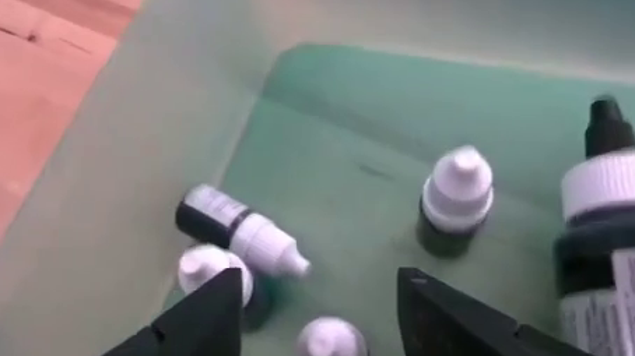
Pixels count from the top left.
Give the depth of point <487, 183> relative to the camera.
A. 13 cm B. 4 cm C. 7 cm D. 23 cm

A. 13 cm

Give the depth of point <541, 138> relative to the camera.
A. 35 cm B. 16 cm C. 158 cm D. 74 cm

B. 16 cm

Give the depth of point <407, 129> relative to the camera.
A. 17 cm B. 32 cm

A. 17 cm

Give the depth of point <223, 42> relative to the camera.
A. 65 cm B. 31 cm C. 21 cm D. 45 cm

C. 21 cm

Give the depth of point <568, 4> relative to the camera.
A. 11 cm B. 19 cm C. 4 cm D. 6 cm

B. 19 cm

